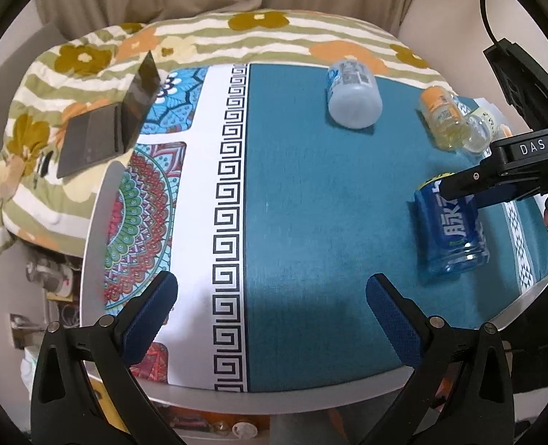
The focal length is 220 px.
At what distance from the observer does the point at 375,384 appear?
0.126m

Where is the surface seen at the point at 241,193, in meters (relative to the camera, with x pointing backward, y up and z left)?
(-0.198, 0.026, 0.029)

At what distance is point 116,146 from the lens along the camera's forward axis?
0.444m

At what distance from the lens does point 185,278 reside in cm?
16.9

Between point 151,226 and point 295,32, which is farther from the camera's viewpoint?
point 295,32

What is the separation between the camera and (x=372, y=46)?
0.658m

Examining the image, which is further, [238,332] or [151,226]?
[151,226]

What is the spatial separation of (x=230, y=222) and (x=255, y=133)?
102 millimetres

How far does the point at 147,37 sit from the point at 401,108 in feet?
3.519

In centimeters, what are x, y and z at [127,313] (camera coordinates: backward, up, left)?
(-6.8, -3.6, 5.7)

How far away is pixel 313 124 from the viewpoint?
23.2 centimetres

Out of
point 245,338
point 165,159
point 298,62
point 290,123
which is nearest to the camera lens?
point 245,338

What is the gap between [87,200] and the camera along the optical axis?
0.401m

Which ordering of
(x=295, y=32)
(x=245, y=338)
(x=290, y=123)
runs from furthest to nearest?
(x=295, y=32) → (x=290, y=123) → (x=245, y=338)

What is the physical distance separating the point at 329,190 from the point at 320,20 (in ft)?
3.352

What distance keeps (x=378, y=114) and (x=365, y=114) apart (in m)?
0.017

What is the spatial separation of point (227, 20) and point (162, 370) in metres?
1.125

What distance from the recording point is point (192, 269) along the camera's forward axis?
172 mm

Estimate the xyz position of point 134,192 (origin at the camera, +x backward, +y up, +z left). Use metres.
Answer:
(-0.186, 0.028, 0.136)

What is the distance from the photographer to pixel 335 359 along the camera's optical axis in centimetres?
15.0

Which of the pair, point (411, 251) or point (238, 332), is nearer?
point (238, 332)

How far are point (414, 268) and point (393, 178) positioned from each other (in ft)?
0.316

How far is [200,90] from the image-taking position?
9.71 inches
